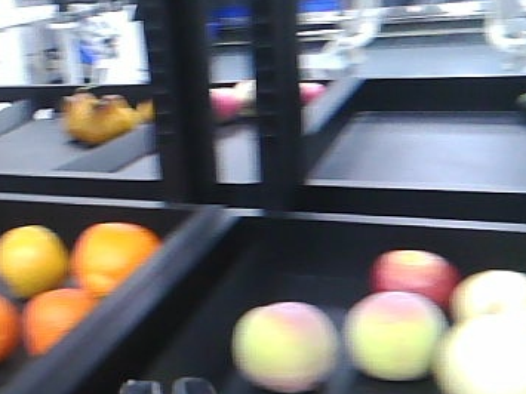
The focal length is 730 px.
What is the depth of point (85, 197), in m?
0.980
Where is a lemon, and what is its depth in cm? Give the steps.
Location: (27, 256)
Edges: (5, 282), (56, 235)
Apparent size = √((56 - 5)² + (282 - 235)²) = 69 px
Real size ≈ 7.9 cm
Depth = focal length · real size / apparent size = 730 · 7.9 / 69 = 83.6 cm
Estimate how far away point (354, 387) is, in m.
0.632
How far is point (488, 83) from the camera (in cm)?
144.1
